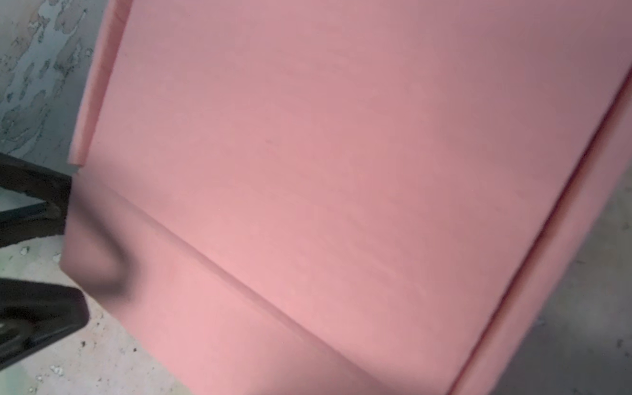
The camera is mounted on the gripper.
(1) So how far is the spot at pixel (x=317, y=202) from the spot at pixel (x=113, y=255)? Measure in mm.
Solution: It comes to 78 mm.
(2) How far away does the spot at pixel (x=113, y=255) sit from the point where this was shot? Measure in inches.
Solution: Approximately 4.4 in.
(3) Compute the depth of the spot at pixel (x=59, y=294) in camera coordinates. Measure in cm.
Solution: 9.5 cm.
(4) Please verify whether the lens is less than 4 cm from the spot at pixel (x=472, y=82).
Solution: no
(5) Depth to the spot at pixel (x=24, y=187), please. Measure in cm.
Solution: The camera is 12.7 cm from the spot at pixel (x=24, y=187).
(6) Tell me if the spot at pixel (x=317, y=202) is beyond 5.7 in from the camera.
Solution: no
